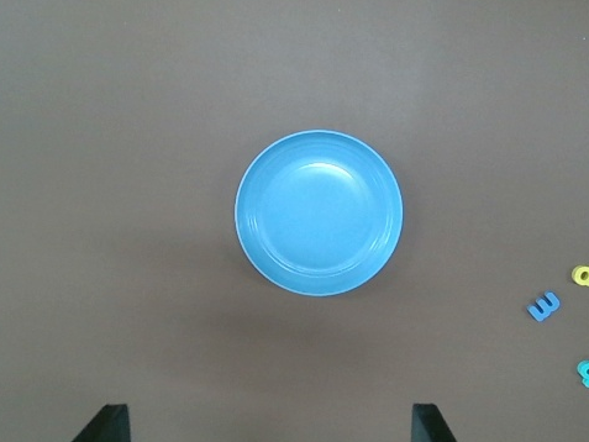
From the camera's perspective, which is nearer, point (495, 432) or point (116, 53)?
point (116, 53)

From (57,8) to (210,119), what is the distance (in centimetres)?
21.8

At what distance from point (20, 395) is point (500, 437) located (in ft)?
2.127

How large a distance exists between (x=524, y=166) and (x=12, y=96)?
2.044ft

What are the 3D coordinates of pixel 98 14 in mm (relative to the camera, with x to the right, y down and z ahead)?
(-229, -241, 566)

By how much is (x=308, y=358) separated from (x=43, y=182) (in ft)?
1.311

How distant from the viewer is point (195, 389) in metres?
0.628

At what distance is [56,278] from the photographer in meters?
0.614

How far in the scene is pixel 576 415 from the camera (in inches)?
24.28

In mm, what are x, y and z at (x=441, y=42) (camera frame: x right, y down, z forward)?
(171, -207, 557)

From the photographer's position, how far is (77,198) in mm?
598

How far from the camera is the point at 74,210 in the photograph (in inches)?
23.63

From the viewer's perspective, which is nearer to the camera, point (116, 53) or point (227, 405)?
point (116, 53)

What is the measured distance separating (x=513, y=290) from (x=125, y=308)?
0.495m

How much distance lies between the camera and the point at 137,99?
57.8 centimetres

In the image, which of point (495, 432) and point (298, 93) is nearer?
point (298, 93)

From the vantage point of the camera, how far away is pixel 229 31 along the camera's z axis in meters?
0.563

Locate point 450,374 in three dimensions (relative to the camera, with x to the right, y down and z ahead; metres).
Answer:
(0.203, 0.201, 0.614)

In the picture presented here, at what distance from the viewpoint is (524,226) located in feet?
1.915

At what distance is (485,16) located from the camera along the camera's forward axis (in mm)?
551

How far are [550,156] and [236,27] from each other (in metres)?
0.403
